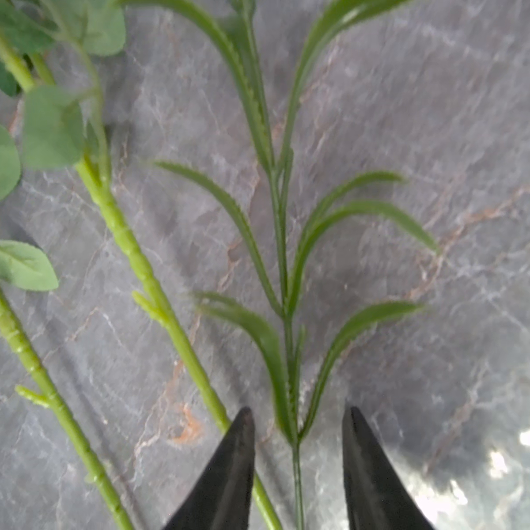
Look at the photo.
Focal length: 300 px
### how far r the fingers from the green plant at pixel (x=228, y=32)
122 mm in a straight line.

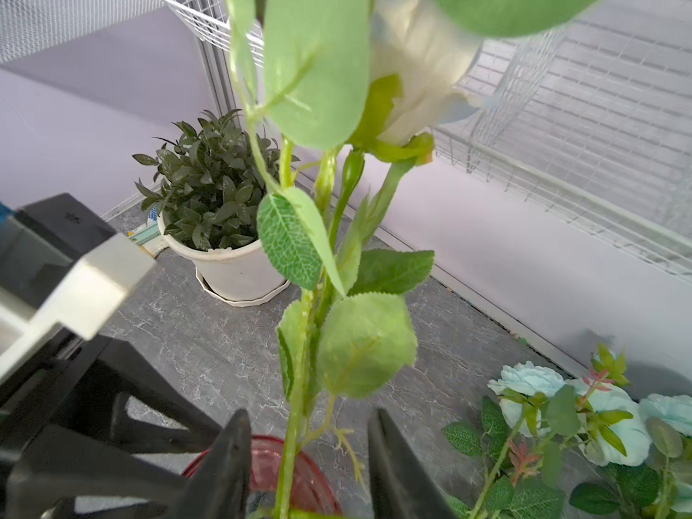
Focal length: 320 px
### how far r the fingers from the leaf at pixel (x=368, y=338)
35 mm in a straight line.

